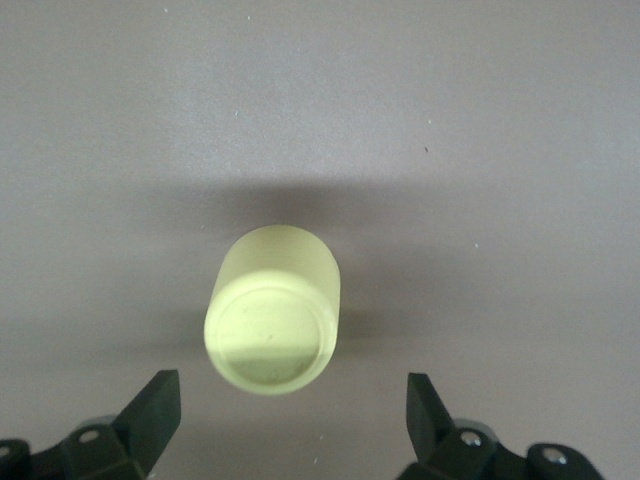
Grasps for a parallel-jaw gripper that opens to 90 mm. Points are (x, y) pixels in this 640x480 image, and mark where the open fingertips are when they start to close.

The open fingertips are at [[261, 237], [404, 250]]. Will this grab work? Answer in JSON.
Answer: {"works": false, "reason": "slips"}

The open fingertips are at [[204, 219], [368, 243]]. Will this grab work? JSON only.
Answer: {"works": false, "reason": "slips"}

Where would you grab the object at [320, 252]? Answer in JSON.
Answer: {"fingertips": [[195, 291], [354, 314]]}

